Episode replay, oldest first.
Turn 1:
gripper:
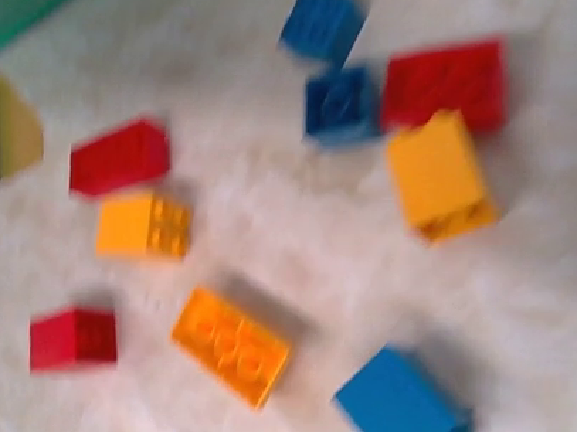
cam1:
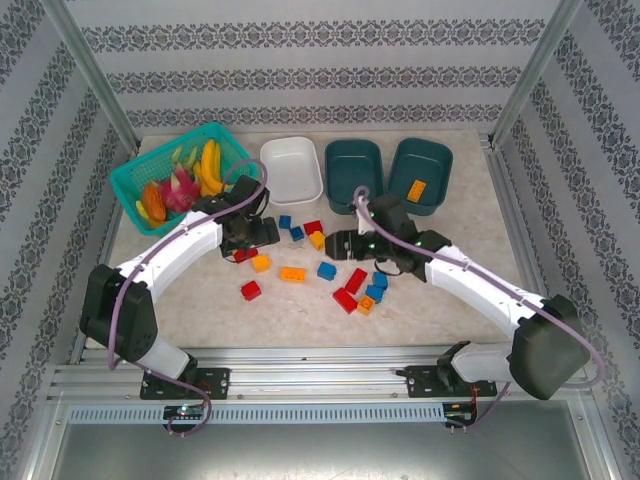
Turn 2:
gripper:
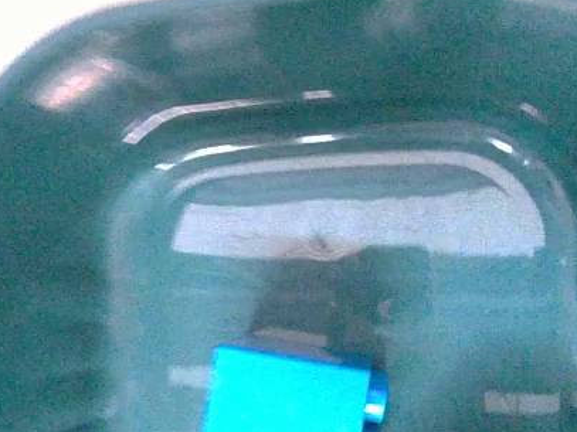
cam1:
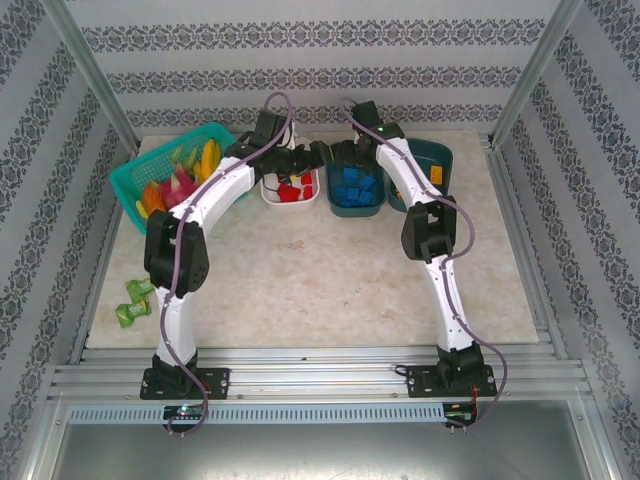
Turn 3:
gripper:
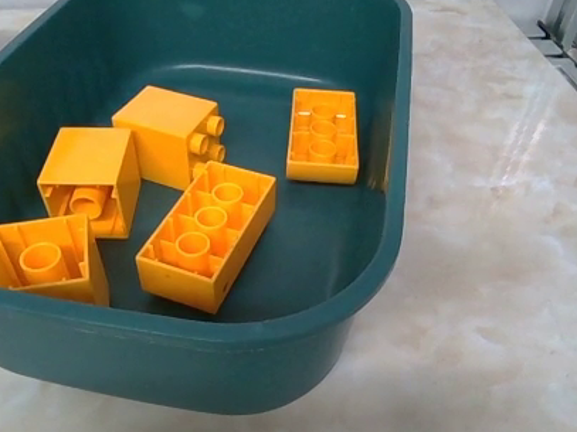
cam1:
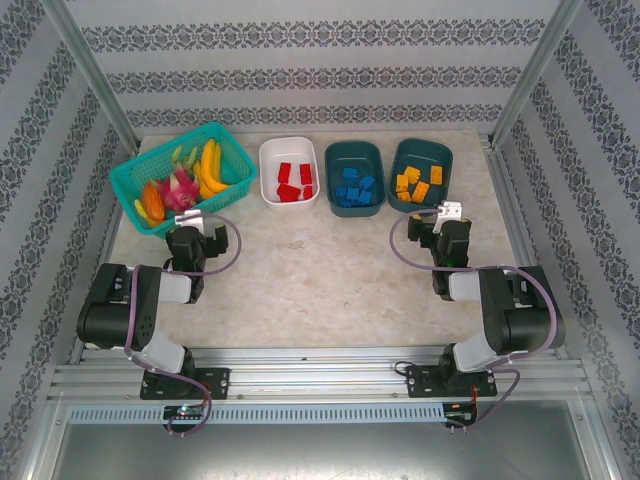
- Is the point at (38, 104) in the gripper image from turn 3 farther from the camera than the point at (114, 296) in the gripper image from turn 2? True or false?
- True.
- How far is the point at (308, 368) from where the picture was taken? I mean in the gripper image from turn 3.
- 17cm.
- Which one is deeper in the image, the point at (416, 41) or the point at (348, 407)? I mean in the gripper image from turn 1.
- The point at (416, 41).
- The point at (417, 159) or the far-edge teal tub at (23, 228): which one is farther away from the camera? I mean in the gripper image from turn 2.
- The point at (417, 159).
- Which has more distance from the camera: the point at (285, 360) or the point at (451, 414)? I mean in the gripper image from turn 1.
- The point at (285, 360).
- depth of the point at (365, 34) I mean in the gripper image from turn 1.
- 29cm.
